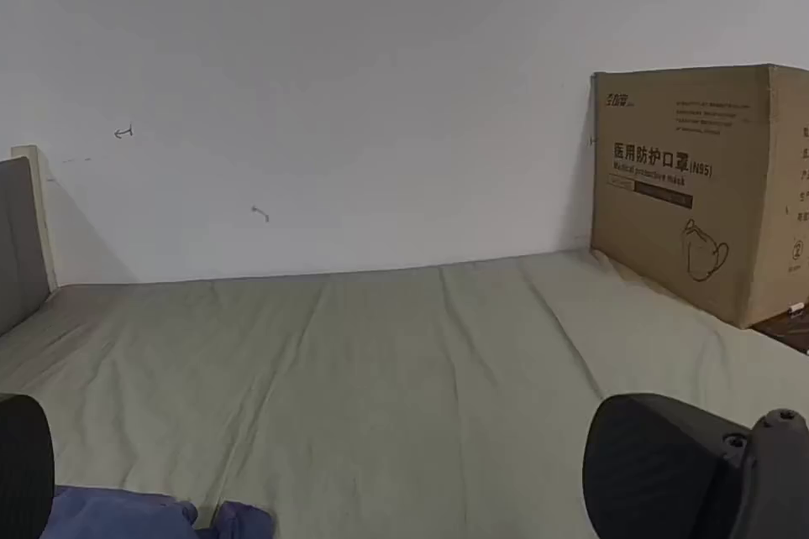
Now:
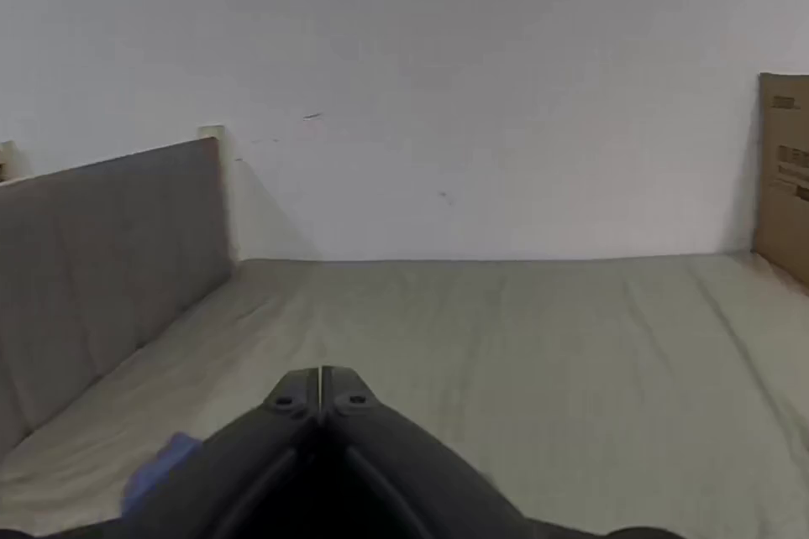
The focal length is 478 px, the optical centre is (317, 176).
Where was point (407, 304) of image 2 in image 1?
[215, 324]
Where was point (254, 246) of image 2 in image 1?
[70, 271]
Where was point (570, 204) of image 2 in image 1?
[391, 212]
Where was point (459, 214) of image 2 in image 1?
[276, 228]
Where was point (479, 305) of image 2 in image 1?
[290, 321]
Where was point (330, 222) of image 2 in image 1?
[145, 242]
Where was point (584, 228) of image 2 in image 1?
[408, 236]
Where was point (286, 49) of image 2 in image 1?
[95, 63]
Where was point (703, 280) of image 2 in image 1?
[535, 281]
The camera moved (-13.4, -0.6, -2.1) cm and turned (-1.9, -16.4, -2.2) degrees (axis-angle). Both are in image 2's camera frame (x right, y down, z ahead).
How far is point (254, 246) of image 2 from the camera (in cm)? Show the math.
Match in image 1: (70, 271)
Lens distortion: too large to triangulate
Depth by eye ≈ 135.2 cm
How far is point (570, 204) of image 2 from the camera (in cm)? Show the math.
Match in image 1: (391, 212)
Lens distortion: too large to triangulate
Depth by eye ≈ 112.0 cm
